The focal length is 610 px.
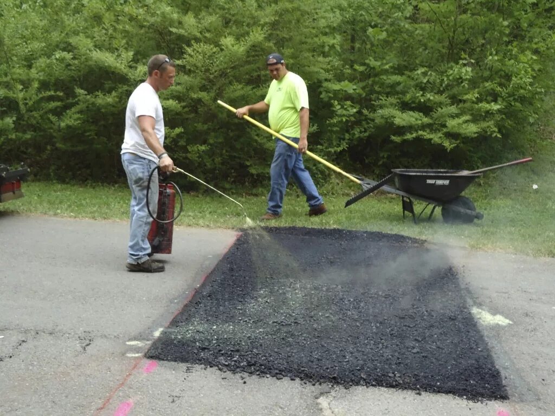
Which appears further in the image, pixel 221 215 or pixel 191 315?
pixel 221 215

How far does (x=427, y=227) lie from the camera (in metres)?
7.75

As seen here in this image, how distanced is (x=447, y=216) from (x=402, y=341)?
416 centimetres

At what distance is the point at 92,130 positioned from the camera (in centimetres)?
1040

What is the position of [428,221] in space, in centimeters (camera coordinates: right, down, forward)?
(200, 17, 809)

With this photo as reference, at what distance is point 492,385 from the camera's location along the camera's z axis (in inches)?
141

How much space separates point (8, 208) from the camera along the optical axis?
823 cm

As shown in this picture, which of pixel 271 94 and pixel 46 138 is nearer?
pixel 271 94

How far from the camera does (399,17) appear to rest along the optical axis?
36.1 feet

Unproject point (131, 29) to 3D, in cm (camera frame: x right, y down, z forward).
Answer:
(-235, -289, 992)

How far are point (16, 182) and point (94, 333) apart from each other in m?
4.20

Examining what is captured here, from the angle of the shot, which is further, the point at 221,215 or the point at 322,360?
the point at 221,215

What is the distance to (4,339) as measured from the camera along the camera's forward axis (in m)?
4.12

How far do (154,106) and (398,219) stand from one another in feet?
13.4

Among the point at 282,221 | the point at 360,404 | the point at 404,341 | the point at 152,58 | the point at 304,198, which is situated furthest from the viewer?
the point at 304,198

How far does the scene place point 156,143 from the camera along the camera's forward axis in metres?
5.24

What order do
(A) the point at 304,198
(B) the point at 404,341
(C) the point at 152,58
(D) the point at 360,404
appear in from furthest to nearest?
(A) the point at 304,198 → (C) the point at 152,58 → (B) the point at 404,341 → (D) the point at 360,404

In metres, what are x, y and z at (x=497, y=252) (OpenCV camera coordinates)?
(2.43, 0.49, 6.79)

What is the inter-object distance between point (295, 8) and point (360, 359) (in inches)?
290

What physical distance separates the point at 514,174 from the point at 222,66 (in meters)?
5.97

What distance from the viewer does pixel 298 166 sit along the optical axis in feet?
26.8

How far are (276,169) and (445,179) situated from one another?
213 centimetres

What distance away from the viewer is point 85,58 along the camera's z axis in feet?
32.8
